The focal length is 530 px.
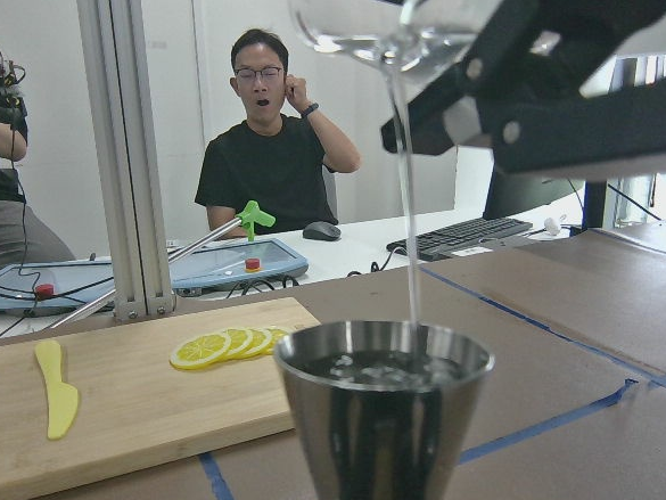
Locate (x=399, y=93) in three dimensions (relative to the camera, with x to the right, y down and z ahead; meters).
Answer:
(0.018, -0.043, 0.145)

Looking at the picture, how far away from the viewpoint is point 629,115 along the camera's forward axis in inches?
3.50

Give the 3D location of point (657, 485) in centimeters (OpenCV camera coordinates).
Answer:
(22.0, 16.0, 35.4)

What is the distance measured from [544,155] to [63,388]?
45.6cm

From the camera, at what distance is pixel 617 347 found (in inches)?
21.69

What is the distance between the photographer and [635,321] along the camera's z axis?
61.3 centimetres

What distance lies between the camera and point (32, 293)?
2.975 feet

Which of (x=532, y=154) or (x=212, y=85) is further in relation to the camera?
(x=212, y=85)

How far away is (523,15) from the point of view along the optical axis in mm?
111

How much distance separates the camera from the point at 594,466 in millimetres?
375

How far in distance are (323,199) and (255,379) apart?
142.0cm

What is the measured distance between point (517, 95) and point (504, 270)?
0.714 m

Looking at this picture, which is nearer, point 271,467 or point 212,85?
point 271,467

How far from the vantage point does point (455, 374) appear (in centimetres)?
15.0

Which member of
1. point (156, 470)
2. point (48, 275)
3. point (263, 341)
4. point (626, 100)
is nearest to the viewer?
point (626, 100)

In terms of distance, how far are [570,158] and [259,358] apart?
437 millimetres

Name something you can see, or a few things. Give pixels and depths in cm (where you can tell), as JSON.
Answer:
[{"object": "jigger", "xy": [384, 425], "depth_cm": 12.1}, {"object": "beaker", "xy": [395, 26]}]

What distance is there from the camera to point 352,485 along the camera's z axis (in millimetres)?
129
